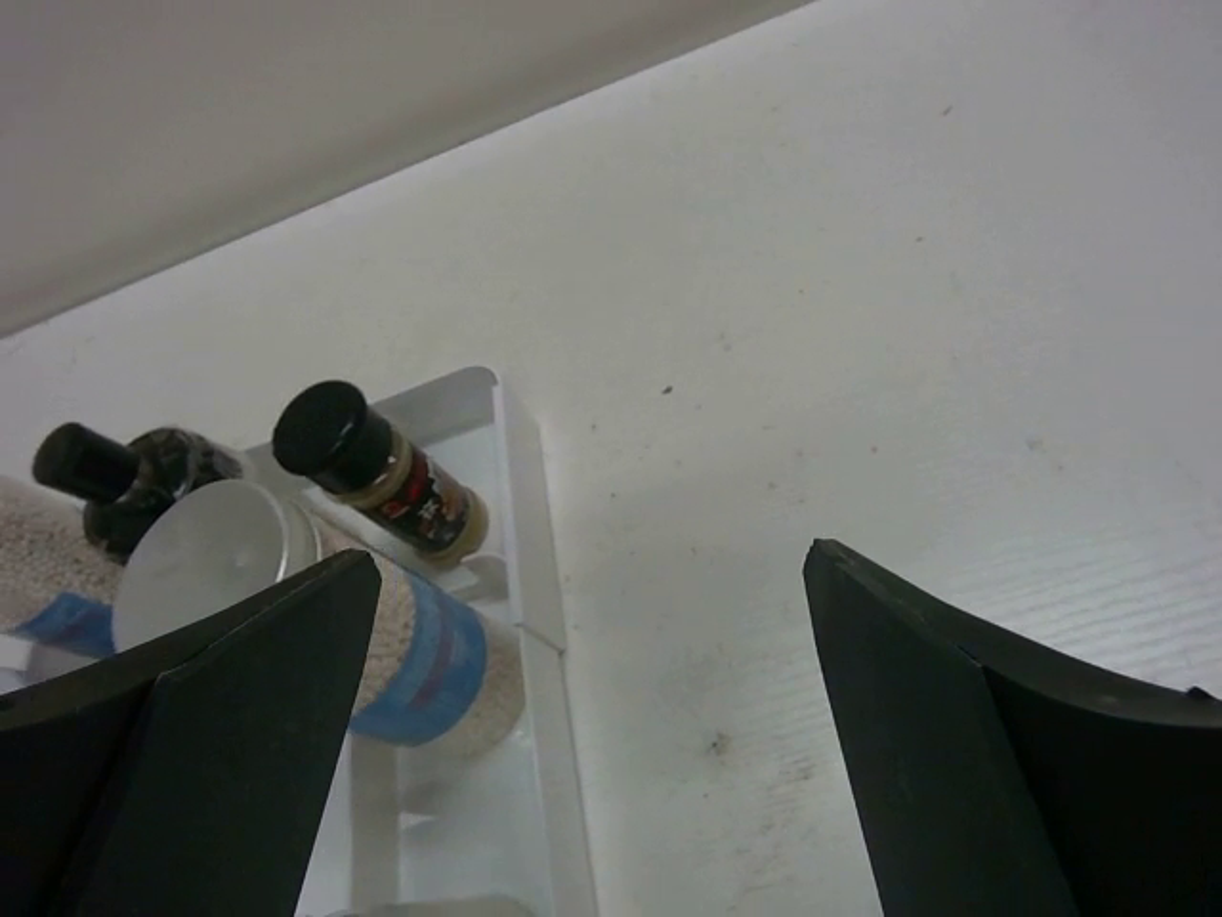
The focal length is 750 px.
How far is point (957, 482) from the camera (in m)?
0.30
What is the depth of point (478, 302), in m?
0.44
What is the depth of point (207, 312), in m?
0.53
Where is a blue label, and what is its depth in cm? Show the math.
Location: (430, 692)
Endpoints: (407, 743), (442, 590)
Apparent span = sqrt((442 - 407)^2 + (743 - 590)^2) = 157 px
Physical span: about 5.4 cm
Distance from the camera = focal length * physical span / apparent span = 750 * 5.4 / 157 = 25.8 cm
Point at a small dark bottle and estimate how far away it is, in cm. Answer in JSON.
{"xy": [134, 482], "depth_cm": 27.9}
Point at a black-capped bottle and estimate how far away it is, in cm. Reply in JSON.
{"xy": [333, 440], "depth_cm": 27.4}
